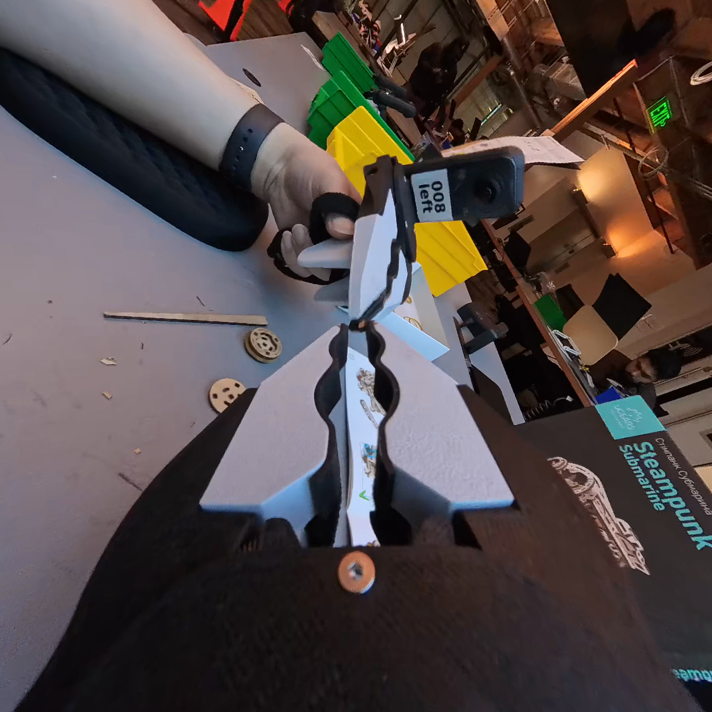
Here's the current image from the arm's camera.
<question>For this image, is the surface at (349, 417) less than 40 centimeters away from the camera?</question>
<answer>Yes.</answer>
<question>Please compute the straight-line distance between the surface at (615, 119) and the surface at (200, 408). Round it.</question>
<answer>approx 6.97 meters</answer>
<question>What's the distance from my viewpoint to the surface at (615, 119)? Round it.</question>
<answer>Maybe 4.62 meters.</answer>
